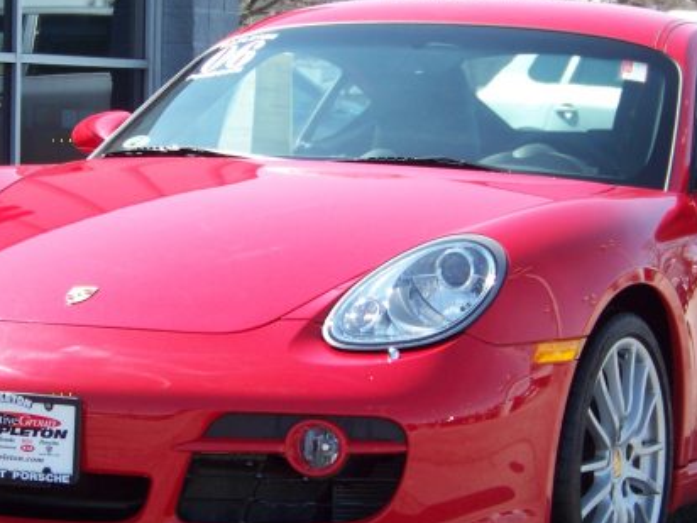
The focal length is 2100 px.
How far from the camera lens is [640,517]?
15.6 ft

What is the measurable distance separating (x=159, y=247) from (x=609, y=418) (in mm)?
1054

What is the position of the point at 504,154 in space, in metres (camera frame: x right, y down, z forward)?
(0.38, -0.26, 5.12)

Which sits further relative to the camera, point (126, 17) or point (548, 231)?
point (126, 17)

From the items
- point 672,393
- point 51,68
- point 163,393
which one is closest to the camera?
point 163,393

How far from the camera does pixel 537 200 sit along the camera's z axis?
4649 mm

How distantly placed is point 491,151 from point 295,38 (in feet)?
2.81

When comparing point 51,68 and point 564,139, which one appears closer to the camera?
point 564,139

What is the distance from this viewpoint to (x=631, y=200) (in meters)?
4.85

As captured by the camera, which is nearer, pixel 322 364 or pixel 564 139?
pixel 322 364

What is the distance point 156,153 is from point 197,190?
0.60 metres

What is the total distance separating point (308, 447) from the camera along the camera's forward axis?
13.3 feet

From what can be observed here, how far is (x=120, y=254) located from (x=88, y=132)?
146cm

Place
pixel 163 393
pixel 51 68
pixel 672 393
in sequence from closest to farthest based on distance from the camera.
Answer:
pixel 163 393 → pixel 672 393 → pixel 51 68

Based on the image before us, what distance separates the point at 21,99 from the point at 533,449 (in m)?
10.2

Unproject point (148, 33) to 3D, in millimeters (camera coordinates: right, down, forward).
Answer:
(-1428, -1626, 15040)

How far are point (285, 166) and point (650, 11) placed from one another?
1418 millimetres

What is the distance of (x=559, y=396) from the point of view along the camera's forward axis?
4.33 metres

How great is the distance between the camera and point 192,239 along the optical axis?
4506 mm

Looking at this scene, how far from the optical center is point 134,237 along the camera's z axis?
179 inches

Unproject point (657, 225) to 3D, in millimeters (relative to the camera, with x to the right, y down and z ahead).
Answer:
(712, -82, 4833)

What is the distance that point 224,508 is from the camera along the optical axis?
4.11 metres

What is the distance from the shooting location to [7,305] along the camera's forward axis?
172 inches
